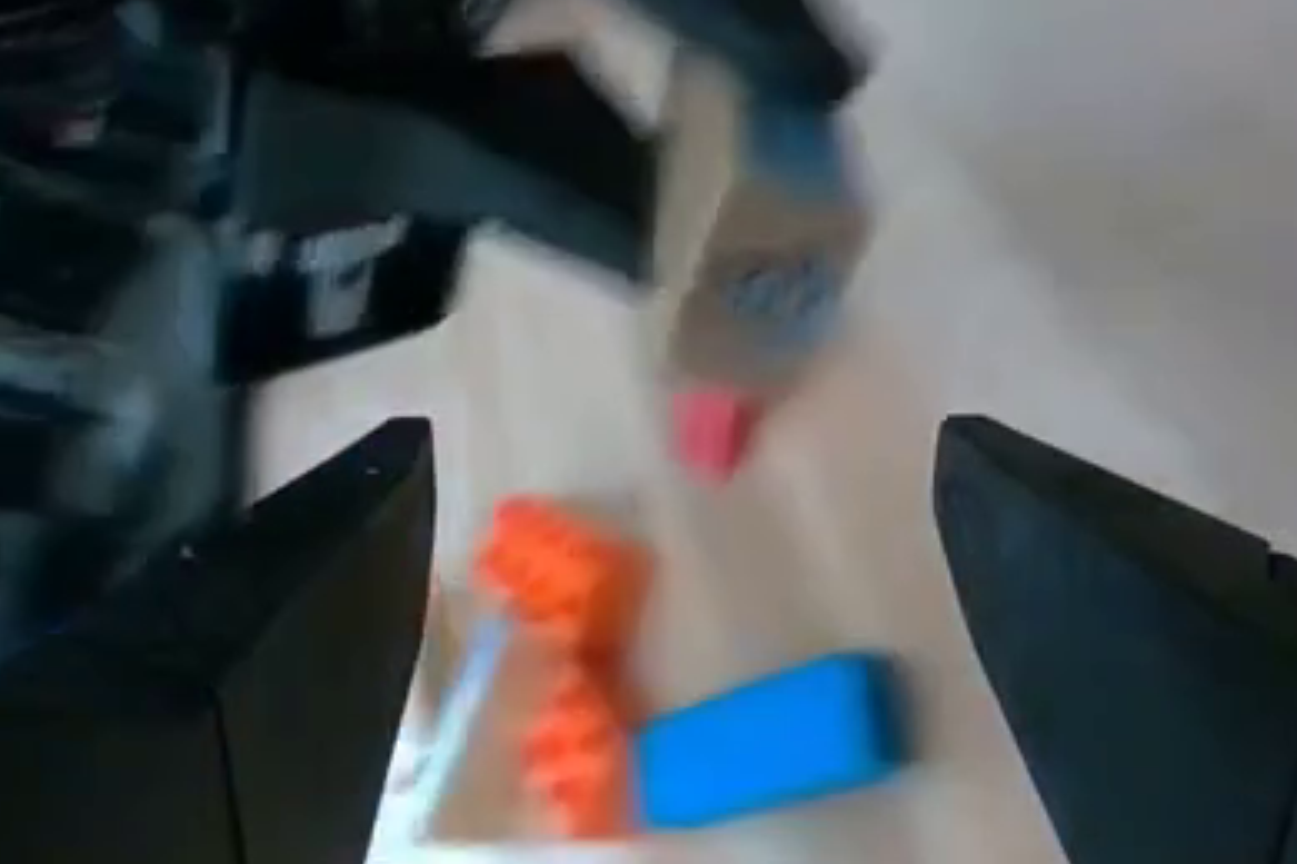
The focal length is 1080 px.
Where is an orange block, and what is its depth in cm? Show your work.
Location: (561, 568)
Opposite edges: (533, 629), (586, 525)
Apparent span = √((586 − 533)² + (629 − 525)²) = 117 px
Real span ≈ 3.6 cm
Distance from the camera = focal length × real span ÷ apparent span = 1080 × 3.6 ÷ 117 = 33.2 cm
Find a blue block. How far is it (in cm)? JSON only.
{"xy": [798, 738], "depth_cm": 23.5}
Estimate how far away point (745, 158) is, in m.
0.10
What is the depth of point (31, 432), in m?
3.89
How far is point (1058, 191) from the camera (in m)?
0.24
